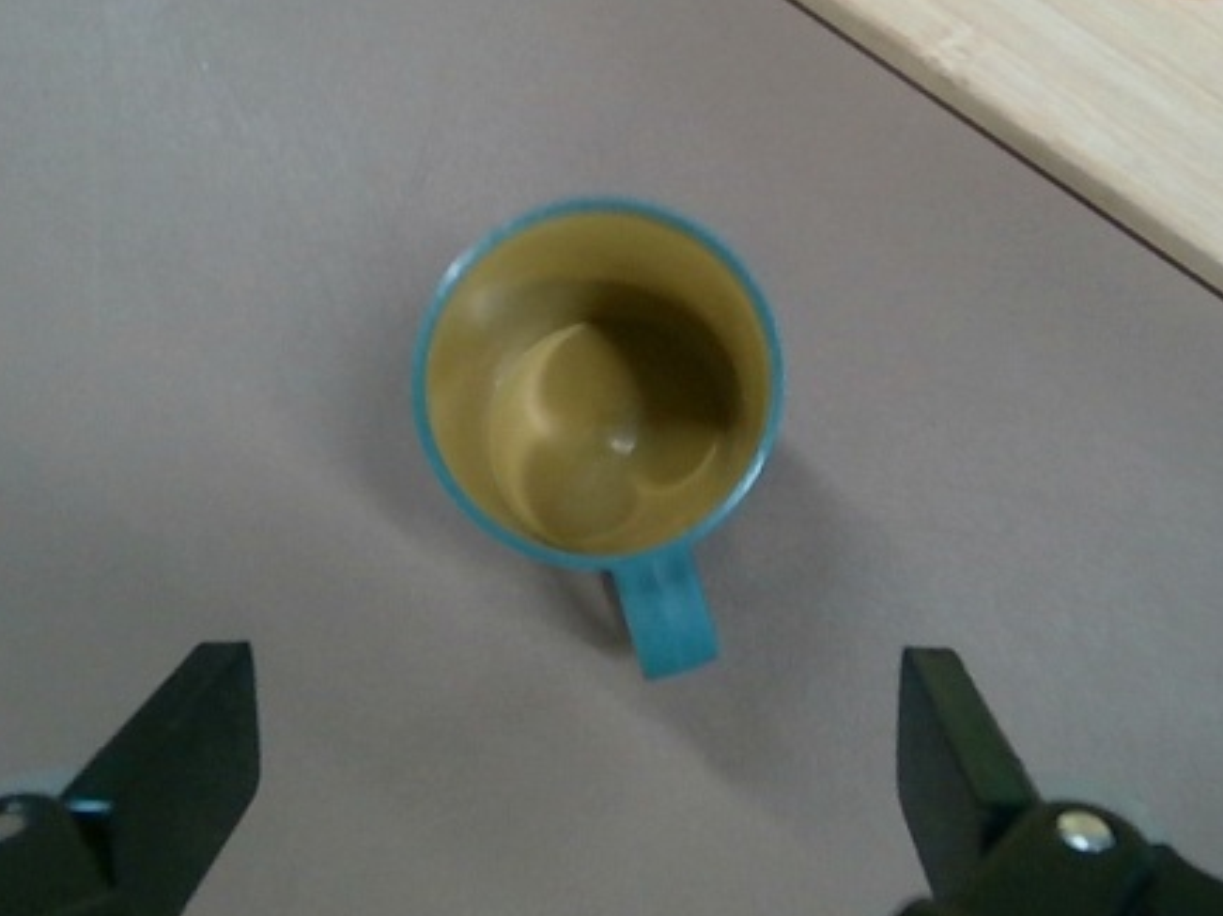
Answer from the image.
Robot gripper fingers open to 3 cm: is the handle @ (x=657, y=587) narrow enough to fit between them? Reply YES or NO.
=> YES
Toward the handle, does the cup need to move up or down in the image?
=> Down
